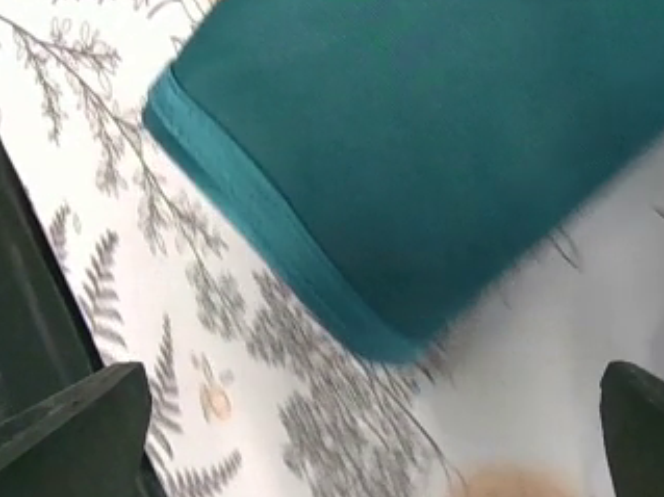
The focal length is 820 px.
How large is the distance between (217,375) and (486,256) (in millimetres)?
100

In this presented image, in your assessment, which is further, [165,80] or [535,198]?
[165,80]

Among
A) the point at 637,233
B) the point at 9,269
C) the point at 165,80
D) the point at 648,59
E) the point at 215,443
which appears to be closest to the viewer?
the point at 648,59

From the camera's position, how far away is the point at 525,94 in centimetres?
14.2

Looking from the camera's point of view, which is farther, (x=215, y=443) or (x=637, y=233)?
(x=215, y=443)

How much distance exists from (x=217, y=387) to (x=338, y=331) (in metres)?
0.07

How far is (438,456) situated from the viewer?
0.19 metres

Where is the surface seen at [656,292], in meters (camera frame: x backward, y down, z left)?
(-0.156, 0.009, -0.063)

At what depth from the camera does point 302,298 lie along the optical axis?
0.17m

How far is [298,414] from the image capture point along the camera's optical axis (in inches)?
8.40

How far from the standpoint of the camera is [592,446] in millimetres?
170

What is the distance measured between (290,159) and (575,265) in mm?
62

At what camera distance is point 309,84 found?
0.531 feet

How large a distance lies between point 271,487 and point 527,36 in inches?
5.60

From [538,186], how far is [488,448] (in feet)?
0.23

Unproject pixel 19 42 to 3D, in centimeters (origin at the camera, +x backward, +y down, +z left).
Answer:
(-24.1, -5.9, 8.9)

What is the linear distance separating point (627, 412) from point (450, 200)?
5.0cm

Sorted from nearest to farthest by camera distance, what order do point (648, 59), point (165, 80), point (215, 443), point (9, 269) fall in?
point (648, 59)
point (165, 80)
point (215, 443)
point (9, 269)

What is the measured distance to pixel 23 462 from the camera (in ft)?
0.33

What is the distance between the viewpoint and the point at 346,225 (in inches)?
6.47

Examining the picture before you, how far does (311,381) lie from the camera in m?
0.21

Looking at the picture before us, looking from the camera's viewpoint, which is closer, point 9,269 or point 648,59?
point 648,59

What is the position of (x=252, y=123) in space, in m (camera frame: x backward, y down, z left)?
(-0.170, -0.025, 0.016)
